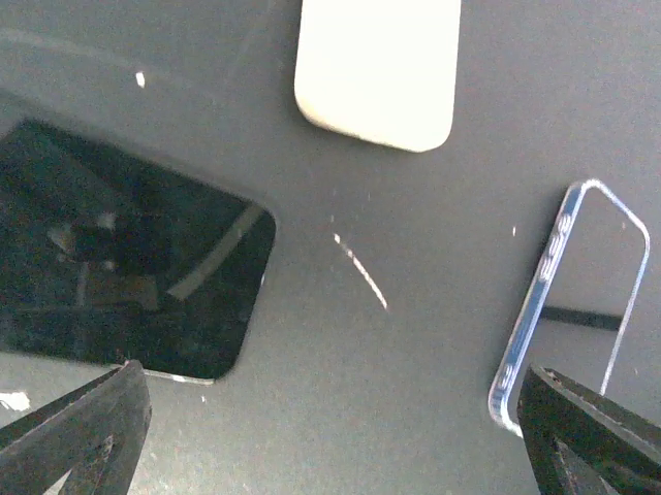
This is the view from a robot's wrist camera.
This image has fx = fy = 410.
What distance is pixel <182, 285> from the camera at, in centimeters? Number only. 14.2
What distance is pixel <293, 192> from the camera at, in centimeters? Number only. 16.7
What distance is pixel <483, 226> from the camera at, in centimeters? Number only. 21.2
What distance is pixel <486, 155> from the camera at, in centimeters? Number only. 21.4
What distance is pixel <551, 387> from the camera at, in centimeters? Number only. 8.2
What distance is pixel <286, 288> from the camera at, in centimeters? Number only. 16.5
